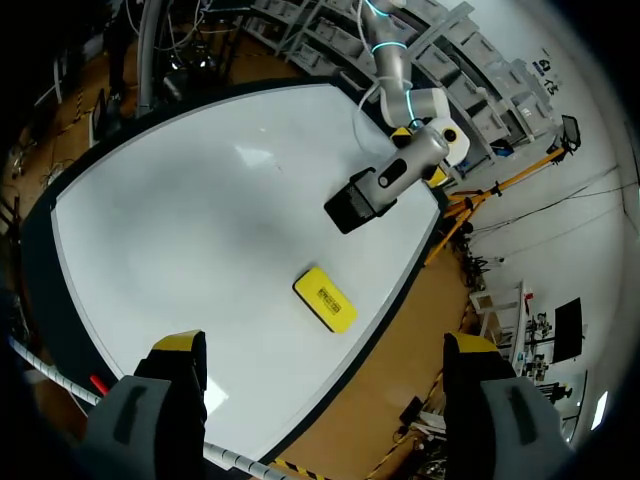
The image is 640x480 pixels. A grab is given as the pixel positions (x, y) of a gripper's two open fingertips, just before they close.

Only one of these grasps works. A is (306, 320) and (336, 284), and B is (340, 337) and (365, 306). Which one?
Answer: A

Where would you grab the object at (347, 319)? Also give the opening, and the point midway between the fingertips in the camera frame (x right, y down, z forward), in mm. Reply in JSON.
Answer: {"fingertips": [[309, 324], [340, 288]], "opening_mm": 84, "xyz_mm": [1, 98, 332]}

